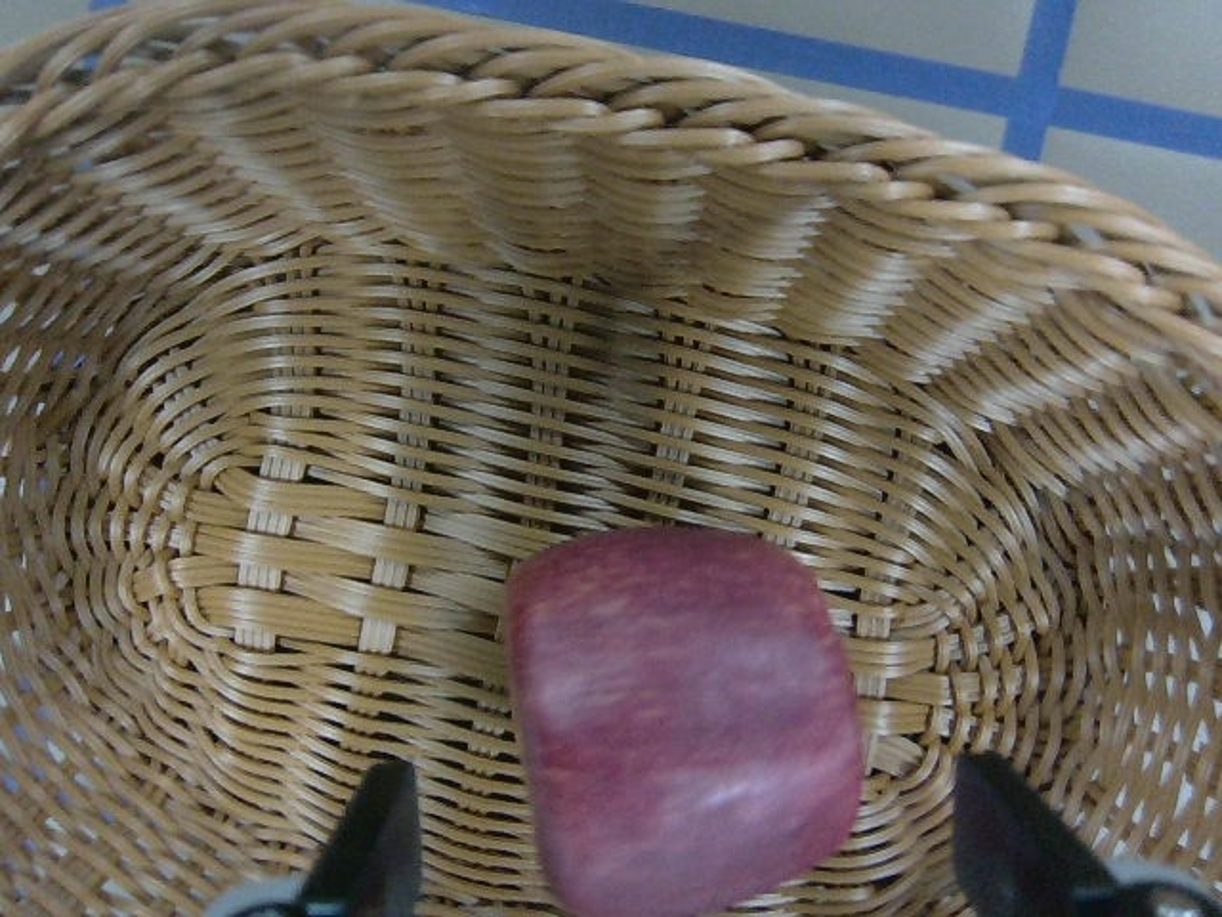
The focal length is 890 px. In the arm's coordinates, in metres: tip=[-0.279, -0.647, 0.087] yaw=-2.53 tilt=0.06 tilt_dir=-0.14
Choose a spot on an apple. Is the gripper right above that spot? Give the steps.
Apple: at (684, 702)
Where the gripper would land: (679, 761)
Error right in the picture ≈ 0.001 m
Error up in the picture ≈ 0.010 m
Picture right, in the arm's axes = (cos(yaw), sin(yaw)) = (cos(-2.53), sin(-2.53)) = (-0.819, -0.574)
Picture up, in the arm's axes = (-sin(yaw), cos(yaw)) = (0.574, -0.819)
Move = error right × picture right + error up × picture up = 0.001 × (-0.819, -0.574) + 0.010 × (0.574, -0.819) = (0.005, -0.009) m
Goal = tip + move = (-0.279, -0.647) + (0.005, -0.009) = (-0.274, -0.656) m
Distance to move = √(0.005² + (-0.009)²) = 0.010 m
Lined up (within 0.02 m)? 0.010 < 0.02, so yes
